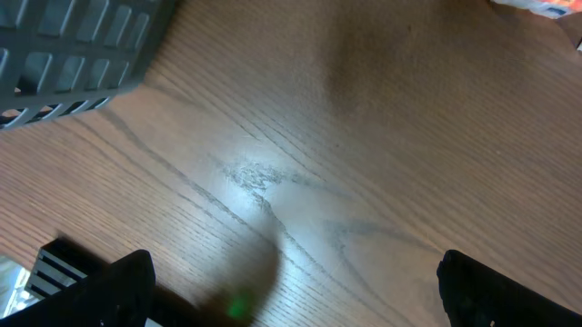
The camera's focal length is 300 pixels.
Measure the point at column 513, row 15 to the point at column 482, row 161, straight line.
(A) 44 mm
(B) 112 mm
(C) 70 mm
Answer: B
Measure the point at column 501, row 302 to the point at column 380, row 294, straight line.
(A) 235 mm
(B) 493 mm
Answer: A
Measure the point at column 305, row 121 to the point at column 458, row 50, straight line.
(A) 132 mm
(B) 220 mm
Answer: A
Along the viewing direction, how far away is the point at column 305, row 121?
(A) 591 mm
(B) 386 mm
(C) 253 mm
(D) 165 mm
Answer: C
